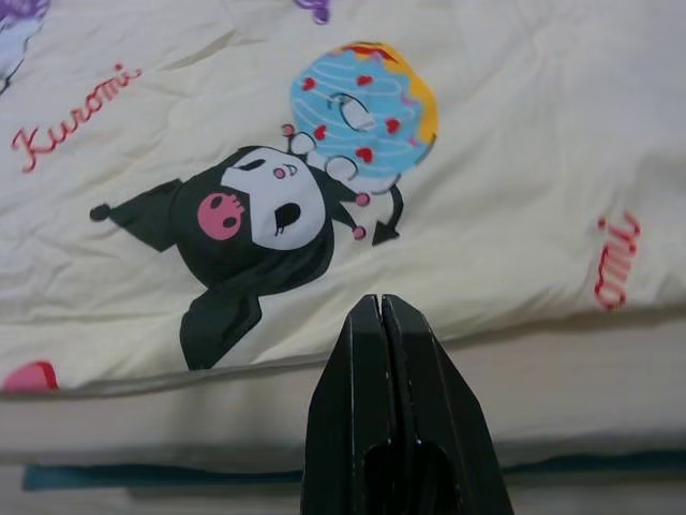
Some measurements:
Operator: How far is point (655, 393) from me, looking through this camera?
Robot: 31.2 cm
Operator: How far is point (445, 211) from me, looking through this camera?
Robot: 32.9 cm
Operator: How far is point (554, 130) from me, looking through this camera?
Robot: 32.7 cm
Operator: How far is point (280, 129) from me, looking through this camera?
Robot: 37.4 cm
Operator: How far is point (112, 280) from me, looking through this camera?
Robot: 36.3 cm
